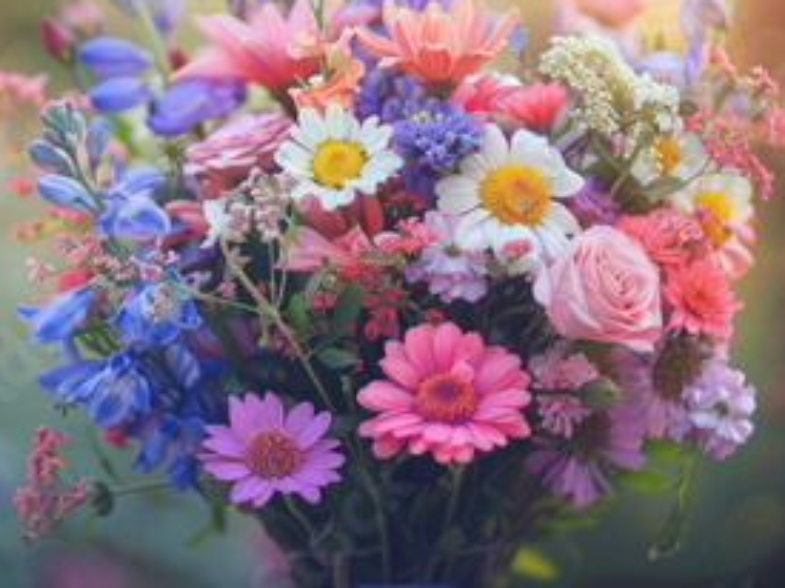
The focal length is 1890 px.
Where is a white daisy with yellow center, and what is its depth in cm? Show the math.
Location: (512, 195)
Edges: (438, 189), (580, 189)
Span in the image = 580 − 438 = 142 px
Actual span ≈ 5.5 cm
Distance = focal length × actual span / span in the image = 1890 × 5.5 / 142 = 73.2 cm
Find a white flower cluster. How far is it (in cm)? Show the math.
Location: (612, 92)
Edges: (552, 41), (669, 135)
Span in the image = √((669 − 552)² + (135 − 41)²) = 150 px
Actual span ≈ 5.9 cm
Distance = focal length × actual span / span in the image = 1890 × 5.9 / 150 = 74.3 cm
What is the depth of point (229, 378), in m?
0.768
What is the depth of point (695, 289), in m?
0.745
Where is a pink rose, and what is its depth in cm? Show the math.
Location: (603, 289)
Edges: (558, 258), (660, 329)
Span in the image = √((660 − 558)² + (329 − 258)²) = 124 px
Actual span ≈ 4.7 cm
Distance = focal length × actual span / span in the image = 1890 × 4.7 / 124 = 71.6 cm
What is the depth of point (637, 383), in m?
0.772
